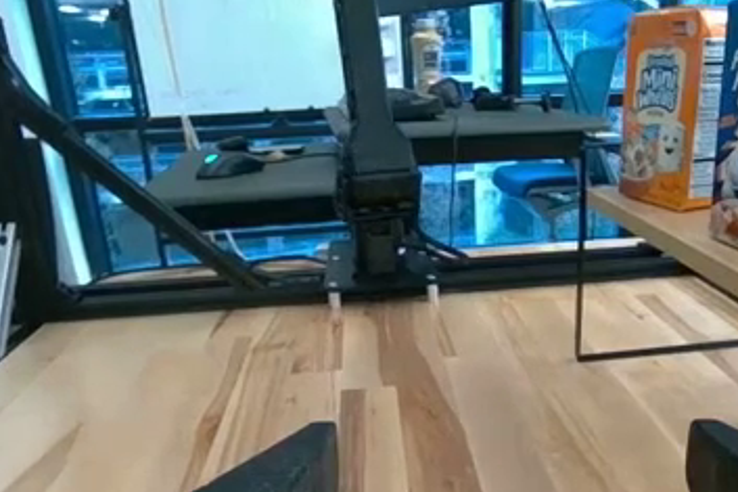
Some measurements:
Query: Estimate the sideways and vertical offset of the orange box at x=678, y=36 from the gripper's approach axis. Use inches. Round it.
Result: 5in to the right, 3in up.
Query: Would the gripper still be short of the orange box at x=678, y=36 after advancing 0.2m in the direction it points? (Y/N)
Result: Y.
